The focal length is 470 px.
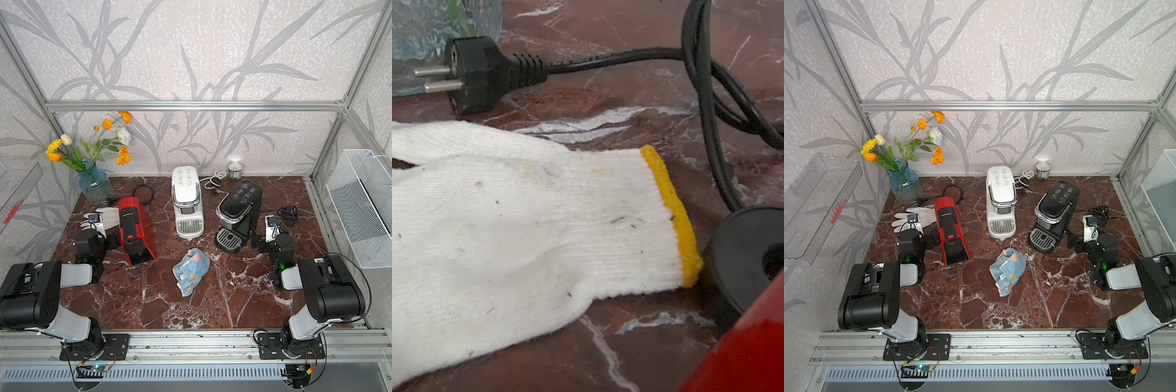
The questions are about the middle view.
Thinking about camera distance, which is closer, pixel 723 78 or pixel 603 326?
pixel 603 326

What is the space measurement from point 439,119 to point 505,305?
0.384 feet

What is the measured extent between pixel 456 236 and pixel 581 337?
0.215 feet

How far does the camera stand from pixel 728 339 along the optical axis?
139mm

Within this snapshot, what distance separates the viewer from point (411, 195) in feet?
0.680

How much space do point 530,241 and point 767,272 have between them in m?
0.094

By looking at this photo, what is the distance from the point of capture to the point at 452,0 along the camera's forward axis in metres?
0.242

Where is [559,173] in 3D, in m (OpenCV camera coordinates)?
(-0.015, -0.010, 0.223)

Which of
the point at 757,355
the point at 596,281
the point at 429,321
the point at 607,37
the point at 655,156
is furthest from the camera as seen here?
the point at 607,37

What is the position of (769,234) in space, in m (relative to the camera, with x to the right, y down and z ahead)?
(0.071, 0.014, 0.202)

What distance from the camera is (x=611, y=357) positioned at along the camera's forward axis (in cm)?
18.3

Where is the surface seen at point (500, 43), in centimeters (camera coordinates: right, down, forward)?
(-5.8, -9.2, 29.9)

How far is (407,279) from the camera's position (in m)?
0.183

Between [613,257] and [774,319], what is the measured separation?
0.090 meters

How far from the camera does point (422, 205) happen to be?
20.6cm

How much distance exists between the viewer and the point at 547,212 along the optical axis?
21.0 cm

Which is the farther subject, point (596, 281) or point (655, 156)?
point (655, 156)

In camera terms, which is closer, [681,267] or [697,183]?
[681,267]

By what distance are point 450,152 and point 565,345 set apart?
0.105m

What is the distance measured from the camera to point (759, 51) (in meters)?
0.315

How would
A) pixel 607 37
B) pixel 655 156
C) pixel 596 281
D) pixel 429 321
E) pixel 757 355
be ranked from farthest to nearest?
pixel 607 37 → pixel 655 156 → pixel 596 281 → pixel 429 321 → pixel 757 355

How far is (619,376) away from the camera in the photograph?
17.9 cm

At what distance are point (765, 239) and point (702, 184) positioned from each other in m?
0.049
